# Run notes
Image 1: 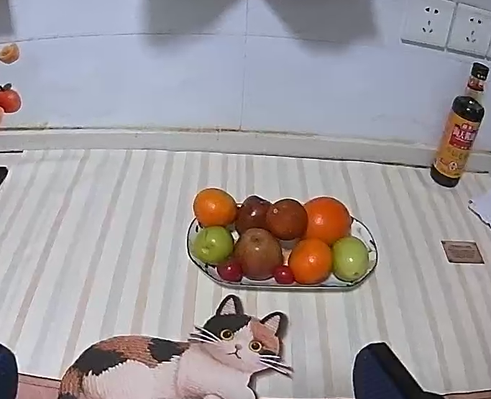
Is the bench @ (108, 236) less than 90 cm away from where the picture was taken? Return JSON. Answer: {"estimate": true}
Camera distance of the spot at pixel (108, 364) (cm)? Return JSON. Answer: {"estimate_cm": 49.1}
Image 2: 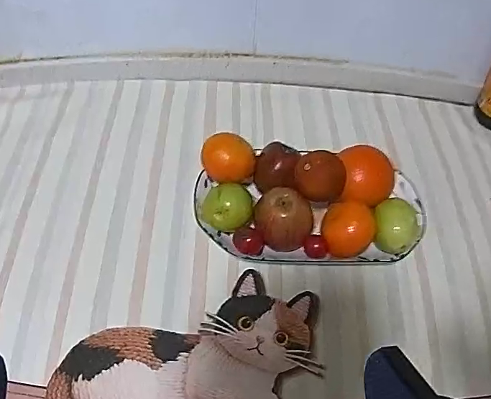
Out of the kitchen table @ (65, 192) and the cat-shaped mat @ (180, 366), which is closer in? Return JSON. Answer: {"estimate": "cat-shaped mat"}
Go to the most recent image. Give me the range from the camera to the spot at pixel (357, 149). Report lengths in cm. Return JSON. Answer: {"estimate_cm": 49.8}
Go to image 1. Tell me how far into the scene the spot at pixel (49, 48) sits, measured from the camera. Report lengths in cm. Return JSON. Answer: {"estimate_cm": 68.2}
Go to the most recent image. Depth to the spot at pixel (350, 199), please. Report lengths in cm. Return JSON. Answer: {"estimate_cm": 48.5}
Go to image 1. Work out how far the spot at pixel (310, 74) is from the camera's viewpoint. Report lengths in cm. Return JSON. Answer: {"estimate_cm": 74.4}
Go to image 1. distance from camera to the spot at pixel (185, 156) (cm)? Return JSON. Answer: {"estimate_cm": 81.7}
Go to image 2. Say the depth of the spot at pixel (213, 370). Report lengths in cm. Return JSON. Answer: {"estimate_cm": 41.0}
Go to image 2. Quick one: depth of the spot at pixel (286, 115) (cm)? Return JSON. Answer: {"estimate_cm": 64.0}
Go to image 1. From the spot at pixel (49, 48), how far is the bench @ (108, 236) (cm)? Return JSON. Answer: {"estimate_cm": 34.8}
